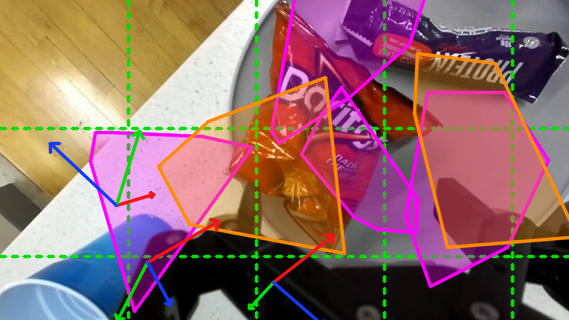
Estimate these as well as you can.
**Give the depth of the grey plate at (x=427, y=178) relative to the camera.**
approx. 0.266 meters

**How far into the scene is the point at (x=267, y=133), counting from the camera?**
approx. 0.207 meters

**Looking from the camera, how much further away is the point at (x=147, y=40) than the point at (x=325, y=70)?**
approx. 0.911 meters

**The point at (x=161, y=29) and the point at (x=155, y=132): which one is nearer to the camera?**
the point at (x=155, y=132)

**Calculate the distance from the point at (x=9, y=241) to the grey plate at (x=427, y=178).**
approx. 1.565 meters

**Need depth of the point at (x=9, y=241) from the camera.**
approx. 1.246 meters

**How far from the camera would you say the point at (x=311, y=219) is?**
approx. 0.220 meters

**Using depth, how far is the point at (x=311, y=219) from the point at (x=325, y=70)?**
approx. 0.098 meters

